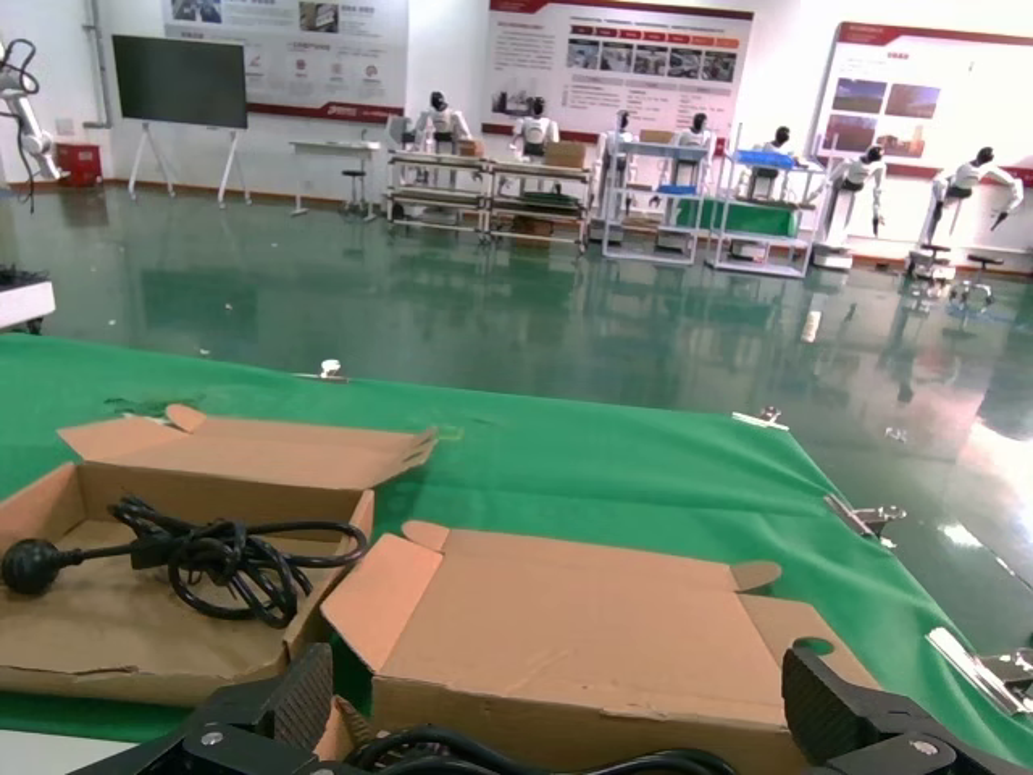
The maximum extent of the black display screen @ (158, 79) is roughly 1229 mm.
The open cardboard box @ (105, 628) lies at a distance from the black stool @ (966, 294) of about 7320 mm.
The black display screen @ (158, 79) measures 741 mm across.
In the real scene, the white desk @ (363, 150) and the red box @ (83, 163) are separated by 2738 mm, point to point.
